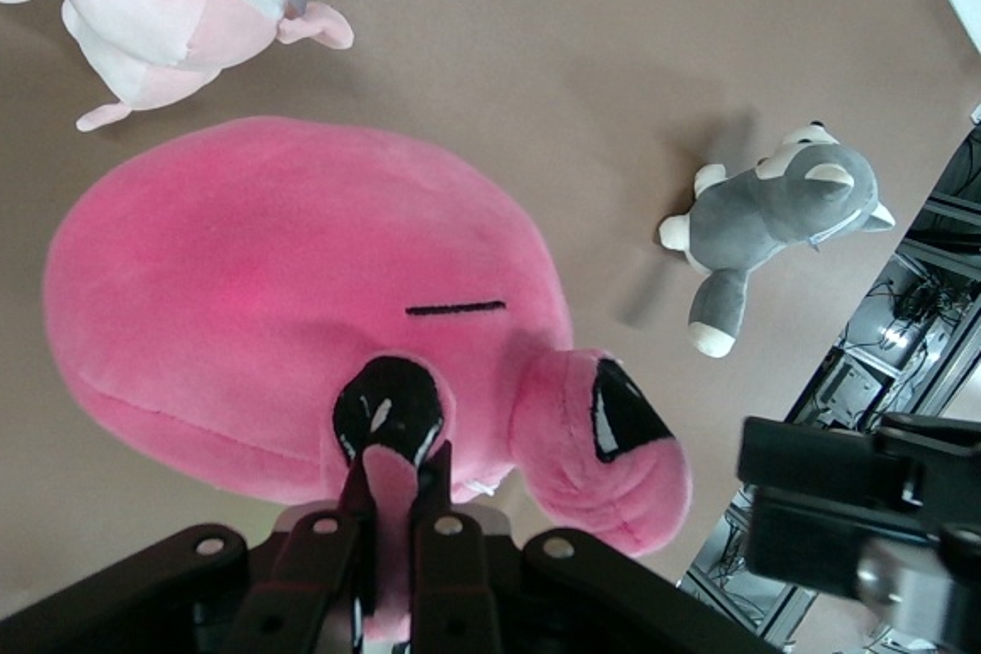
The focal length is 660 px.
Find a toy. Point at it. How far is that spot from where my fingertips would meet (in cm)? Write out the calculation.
Where the fingertips would meet: pixel (402, 503), depth: about 16.4 cm
Toy: pixel (285, 300), depth: about 18.4 cm
Forward = object depth - fingertip depth = 18.4 - 16.4 = 2.0 cm
Right of the fingertips: about -3.4 cm
Down from the fingertips: about -4.9 cm
Straight-line distance = sqrt(forward^2 + right^2 + down^2) = sqrt(2.0^2 + (-3.4)^2 + (-4.9)^2) = 6.3 cm
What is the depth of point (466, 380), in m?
0.19
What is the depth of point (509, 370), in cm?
19.3
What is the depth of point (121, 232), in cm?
18.8
